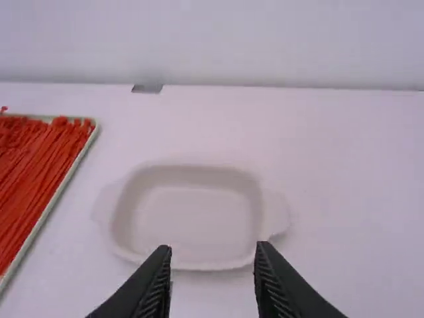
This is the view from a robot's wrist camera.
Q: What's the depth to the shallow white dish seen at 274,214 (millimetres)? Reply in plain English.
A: Estimated at 325 millimeters.
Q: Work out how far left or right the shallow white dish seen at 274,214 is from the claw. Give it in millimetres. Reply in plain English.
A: Probably 76 millimeters to the right.
